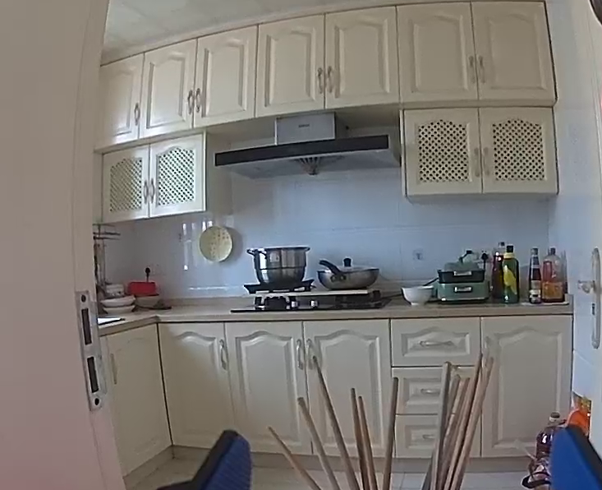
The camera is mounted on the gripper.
Which is at less depth: the spot at pixel x=235, y=265 or the spot at pixel x=516, y=14?
The spot at pixel x=516, y=14, I think.

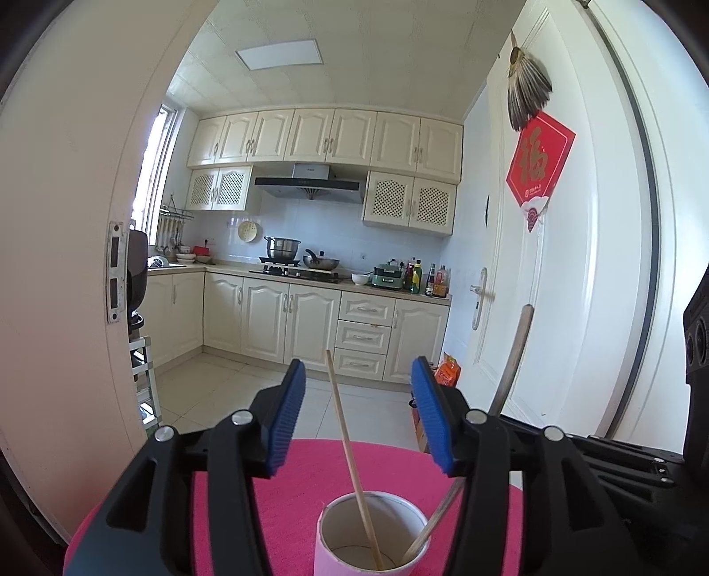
Which is at less depth: the spot at pixel x=353, y=340 or the spot at pixel x=402, y=436?
The spot at pixel x=402, y=436, I think.

